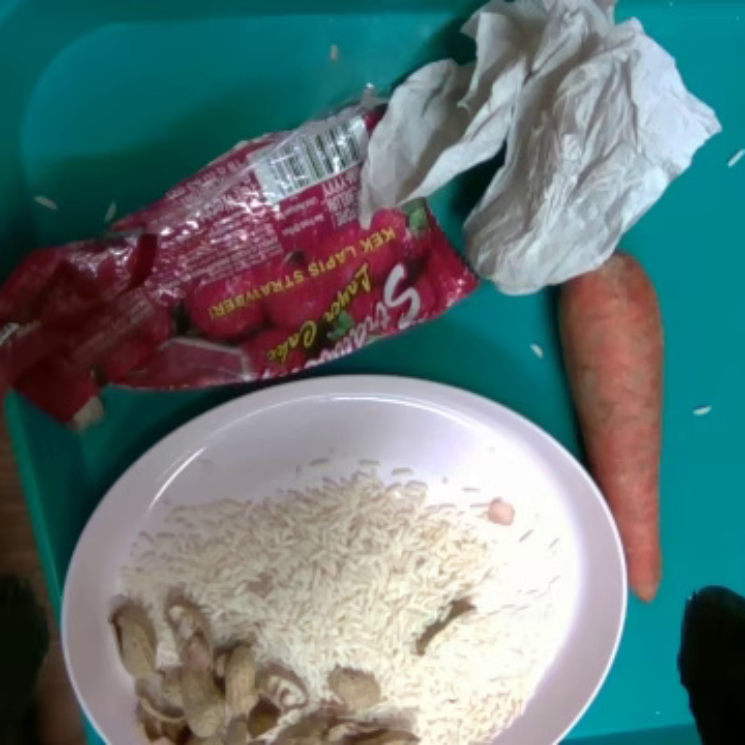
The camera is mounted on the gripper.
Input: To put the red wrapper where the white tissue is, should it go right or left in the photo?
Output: right
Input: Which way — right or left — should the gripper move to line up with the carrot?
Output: right
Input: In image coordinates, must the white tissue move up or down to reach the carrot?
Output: down
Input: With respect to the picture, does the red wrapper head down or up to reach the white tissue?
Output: up
